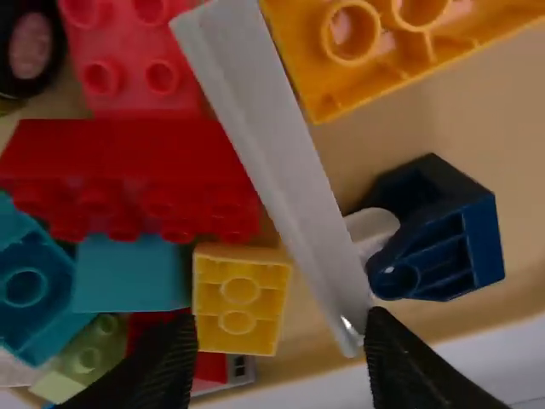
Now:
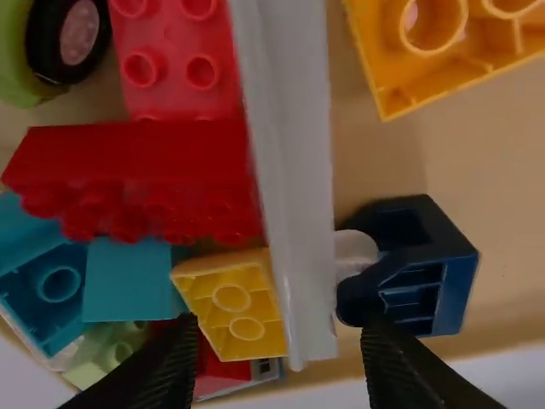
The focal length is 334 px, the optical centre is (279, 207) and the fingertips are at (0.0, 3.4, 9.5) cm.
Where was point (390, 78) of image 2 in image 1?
[321, 85]
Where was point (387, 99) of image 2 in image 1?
[319, 105]
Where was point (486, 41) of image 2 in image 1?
[405, 51]
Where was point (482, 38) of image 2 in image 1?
[401, 48]
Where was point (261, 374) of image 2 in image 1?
[236, 377]
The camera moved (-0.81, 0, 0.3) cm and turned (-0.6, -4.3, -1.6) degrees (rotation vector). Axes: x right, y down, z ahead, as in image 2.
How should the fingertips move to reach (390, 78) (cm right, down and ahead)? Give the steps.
In image 1: (321, 85)
Lens distortion: small
Corrected for the turn = (321, 85) rotated by (0.6, 4.3, 1.6) degrees = (350, 81)
Shift in x = 350 - 390 = -40 px
Pixels from centre = 350 - 279 = 71 px
Depth = (focal length * move right - pixels from centre * move ahead) / shift = (334 * (-0.81) - 71 * 0.3) / (-40) = (-270.54 - 21.3) / (-40) = -291.84 / (-40) = 7.3 cm
Right of the camera = (x - centre x) * depth / focal length = (390 - 279) * 7.3 / 334 = 2.4 cm
Down from the camera = (y - centre y) * depth / focal length = (78 - 207) * 7.3 / 334 = -2.8 cm
Offset = (right, down, depth) - fingertips = (2.4, -2.8, 7.3) - (0.0, 3.4, 9.5) = (2.4, -6.2, -2.2) cm
Between the fingers? no
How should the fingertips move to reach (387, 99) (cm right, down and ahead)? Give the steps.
In image 1: (319, 105)
Lens distortion: small
Corrected for the turn = (319, 105) rotated by (0.6, 4.3, 1.6) degrees = (348, 101)
Shift in x = 348 - 387 = -39 px
Pixels from centre = 348 - 279 = 69 px
Depth = (focal length * move right - pixels from centre * move ahead) / shift = (334 * (-0.81) - 69 * 0.3) / (-39) = (-270.54 - 20.7) / (-39) = -291.24 / (-39) = 7.5 cm
Right of the camera = (x - centre x) * depth / focal length = (387 - 279) * 7.5 / 334 = 2.4 cm
Down from the camera = (y - centre y) * depth / focal length = (99 - 207) * 7.5 / 334 = -2.4 cm
Offset = (right, down, depth) - fingertips = (2.4, -2.4, 7.5) - (0.0, 3.4, 9.5) = (2.4, -5.8, -2.0) cm
Between the fingers? no
